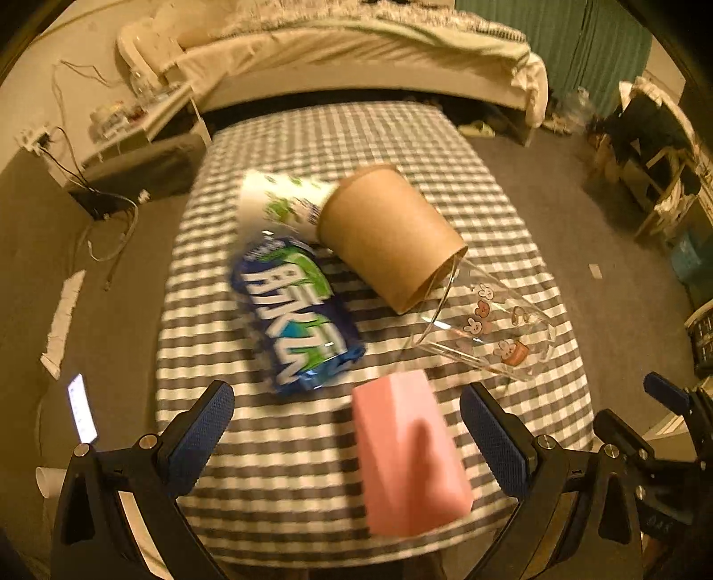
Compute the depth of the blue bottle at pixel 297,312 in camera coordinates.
15.2 cm
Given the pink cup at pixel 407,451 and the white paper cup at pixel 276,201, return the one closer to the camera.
the pink cup
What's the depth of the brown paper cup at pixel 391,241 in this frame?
16.7 cm
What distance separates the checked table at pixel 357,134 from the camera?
33.2 cm
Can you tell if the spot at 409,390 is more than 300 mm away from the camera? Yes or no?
no
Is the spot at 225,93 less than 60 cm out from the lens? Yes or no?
no
